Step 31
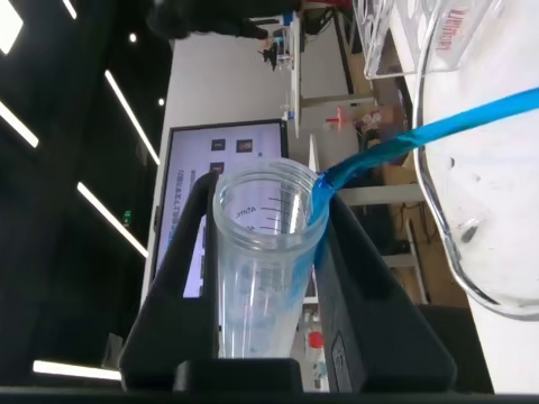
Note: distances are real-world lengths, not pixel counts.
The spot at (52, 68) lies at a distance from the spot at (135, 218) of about 8.2 feet.
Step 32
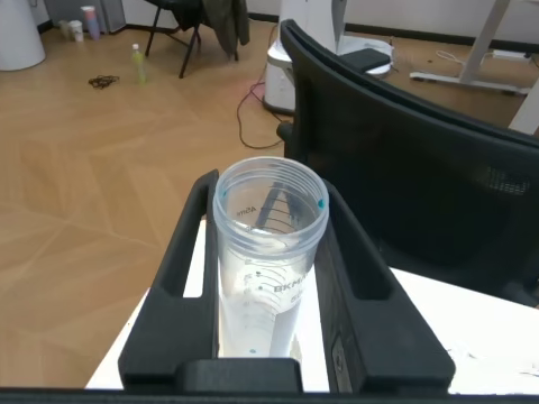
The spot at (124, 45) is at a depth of 8.0 feet.
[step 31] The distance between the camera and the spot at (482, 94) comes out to 0.9 feet.
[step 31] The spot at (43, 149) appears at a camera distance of 13.0 feet.
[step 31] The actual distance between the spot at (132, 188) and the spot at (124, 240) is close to 2.8 feet.
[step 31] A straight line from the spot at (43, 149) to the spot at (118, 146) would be 4.6 feet long.
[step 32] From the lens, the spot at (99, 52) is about 7.7 feet away.
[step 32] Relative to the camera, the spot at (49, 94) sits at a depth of 6.3 feet.
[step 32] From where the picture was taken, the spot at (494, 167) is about 1.2 feet away.
